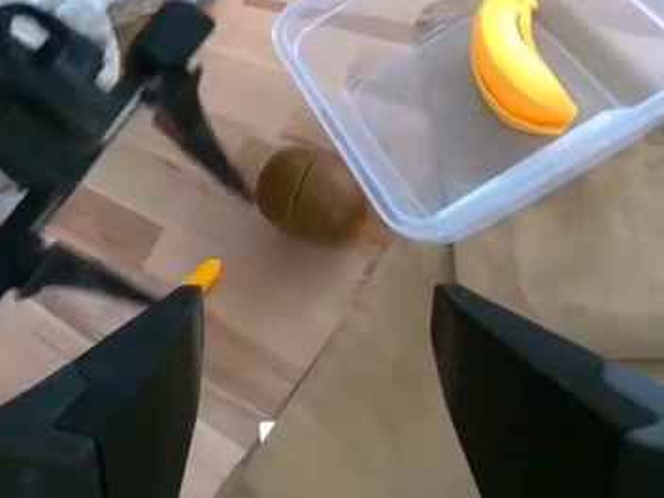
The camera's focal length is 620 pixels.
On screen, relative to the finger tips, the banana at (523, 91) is higher.
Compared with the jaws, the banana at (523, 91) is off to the right.
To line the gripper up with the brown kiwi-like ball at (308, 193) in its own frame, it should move 1.2 centimetres to the right and 6.0 centimetres down.
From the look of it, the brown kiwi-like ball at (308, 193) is 34.7 centimetres from the camera.
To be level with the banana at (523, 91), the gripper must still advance 23.1 centimetres.
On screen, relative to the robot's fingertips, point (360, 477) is lower.
